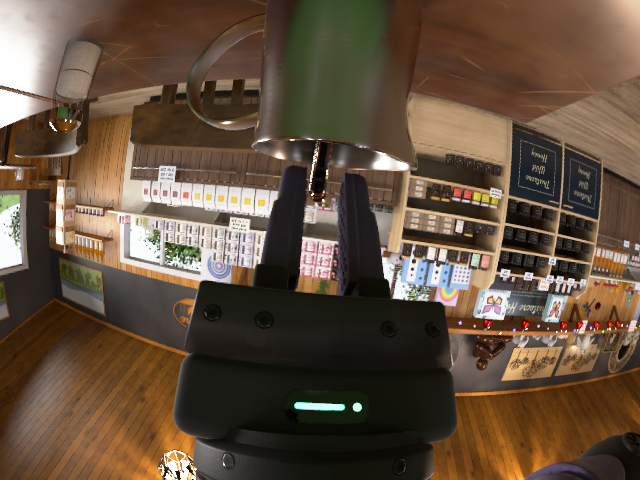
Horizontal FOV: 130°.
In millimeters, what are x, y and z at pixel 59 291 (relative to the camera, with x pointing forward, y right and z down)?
(3130, -4208, 832)

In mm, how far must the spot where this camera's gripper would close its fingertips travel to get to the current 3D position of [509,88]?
214

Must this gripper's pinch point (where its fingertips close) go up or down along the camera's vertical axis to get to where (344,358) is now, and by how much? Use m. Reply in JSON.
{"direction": "down", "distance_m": 0.054}

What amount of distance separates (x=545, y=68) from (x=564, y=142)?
2604 mm

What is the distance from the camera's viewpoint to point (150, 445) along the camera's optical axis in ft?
5.799

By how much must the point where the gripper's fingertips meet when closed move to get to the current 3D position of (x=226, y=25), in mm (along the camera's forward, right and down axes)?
(38, -74, -140)

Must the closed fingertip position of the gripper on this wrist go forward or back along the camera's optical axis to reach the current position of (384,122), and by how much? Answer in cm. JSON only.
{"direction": "back", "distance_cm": 2.6}

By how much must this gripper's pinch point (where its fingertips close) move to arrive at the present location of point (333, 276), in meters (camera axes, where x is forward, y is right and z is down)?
(2.281, 0.114, 0.339)

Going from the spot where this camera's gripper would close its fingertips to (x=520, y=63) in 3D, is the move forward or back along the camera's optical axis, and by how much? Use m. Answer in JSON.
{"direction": "forward", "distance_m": 0.019}

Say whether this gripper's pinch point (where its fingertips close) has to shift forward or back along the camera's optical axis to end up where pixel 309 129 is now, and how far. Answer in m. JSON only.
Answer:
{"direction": "back", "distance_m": 0.032}

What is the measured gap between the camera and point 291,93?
97 millimetres

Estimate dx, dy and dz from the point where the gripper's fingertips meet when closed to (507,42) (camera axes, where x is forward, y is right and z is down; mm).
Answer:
(2, 127, -109)

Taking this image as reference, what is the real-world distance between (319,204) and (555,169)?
2001mm

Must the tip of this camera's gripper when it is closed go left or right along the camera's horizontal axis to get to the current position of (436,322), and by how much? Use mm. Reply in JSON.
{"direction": "right", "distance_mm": 31}

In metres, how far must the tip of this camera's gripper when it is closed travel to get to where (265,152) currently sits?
0.039

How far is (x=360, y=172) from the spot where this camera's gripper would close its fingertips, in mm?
1948

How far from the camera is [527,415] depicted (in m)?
2.269

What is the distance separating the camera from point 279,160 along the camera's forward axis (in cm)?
203.9

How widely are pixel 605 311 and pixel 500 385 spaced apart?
1.938m

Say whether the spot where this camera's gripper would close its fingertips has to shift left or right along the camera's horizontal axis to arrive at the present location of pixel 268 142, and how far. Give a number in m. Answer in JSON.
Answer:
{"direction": "left", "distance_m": 0.029}
